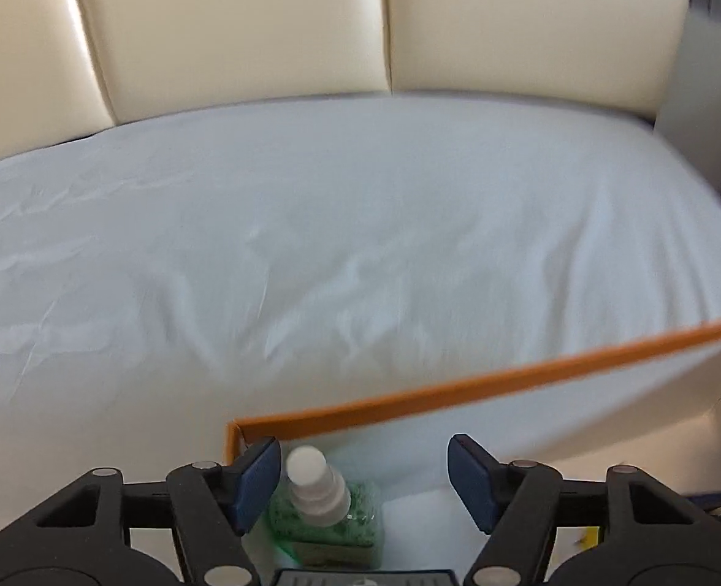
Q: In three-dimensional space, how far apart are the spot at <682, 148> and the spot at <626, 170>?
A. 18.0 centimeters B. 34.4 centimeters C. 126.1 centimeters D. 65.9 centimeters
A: B.
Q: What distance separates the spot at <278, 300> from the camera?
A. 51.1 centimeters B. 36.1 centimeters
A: B.
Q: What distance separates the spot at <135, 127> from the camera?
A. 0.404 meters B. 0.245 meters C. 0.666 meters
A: C.
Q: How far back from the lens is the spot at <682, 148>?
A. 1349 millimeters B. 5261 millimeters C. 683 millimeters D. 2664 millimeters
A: C.
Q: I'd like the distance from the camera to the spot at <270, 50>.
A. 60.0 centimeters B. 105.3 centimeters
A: A.
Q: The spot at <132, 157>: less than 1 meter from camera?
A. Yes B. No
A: A.
